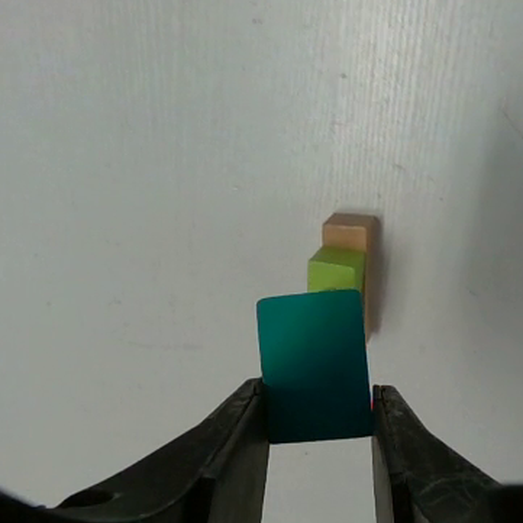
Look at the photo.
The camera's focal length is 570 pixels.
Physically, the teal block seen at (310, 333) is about 37 millimetres in length.
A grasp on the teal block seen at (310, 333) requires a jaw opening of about 26 millimetres.
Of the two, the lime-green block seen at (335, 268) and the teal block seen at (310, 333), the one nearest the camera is the teal block.
